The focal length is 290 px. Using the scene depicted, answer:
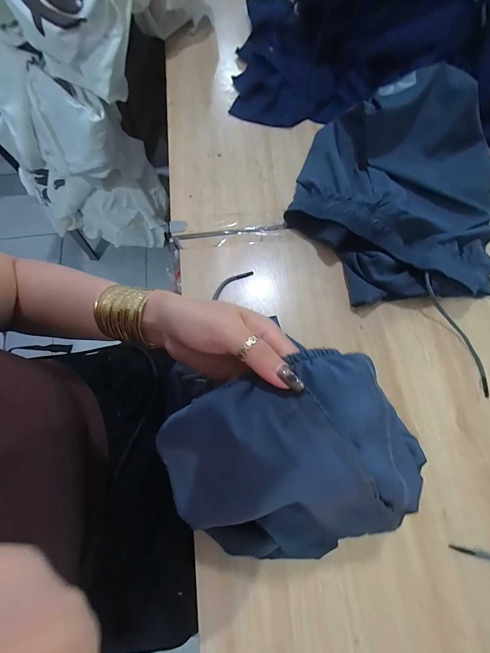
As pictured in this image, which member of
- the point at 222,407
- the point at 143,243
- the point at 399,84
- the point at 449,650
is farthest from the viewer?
the point at 143,243

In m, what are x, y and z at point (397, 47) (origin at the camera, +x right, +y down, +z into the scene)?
(0.253, -0.464, 0.468)

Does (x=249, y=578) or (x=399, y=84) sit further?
(x=399, y=84)

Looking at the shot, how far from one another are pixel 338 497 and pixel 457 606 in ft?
0.912

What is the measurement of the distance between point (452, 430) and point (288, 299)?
27.4 cm

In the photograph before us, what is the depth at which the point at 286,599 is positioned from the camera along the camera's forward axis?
0.320 m

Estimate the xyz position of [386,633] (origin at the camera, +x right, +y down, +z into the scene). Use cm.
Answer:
(15.2, 33.1, 30.6)

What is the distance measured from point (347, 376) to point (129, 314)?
180mm

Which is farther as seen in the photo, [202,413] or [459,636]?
[459,636]

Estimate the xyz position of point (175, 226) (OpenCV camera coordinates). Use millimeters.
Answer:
(-114, -166, 476)

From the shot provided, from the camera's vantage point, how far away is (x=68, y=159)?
2.269 ft

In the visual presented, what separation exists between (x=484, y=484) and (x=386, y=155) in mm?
491

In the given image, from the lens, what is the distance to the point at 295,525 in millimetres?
290

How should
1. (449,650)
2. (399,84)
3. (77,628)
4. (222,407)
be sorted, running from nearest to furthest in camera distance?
(222,407)
(77,628)
(449,650)
(399,84)

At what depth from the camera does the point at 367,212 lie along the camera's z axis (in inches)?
15.71

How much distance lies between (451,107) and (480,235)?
0.665 feet

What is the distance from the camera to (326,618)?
1.029ft

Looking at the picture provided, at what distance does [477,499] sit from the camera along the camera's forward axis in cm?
34.2

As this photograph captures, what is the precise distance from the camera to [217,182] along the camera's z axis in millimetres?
498

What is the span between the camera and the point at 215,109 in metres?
0.551

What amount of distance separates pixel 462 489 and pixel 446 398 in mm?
108

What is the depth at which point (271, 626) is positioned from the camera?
313 millimetres

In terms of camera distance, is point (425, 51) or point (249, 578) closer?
point (249, 578)
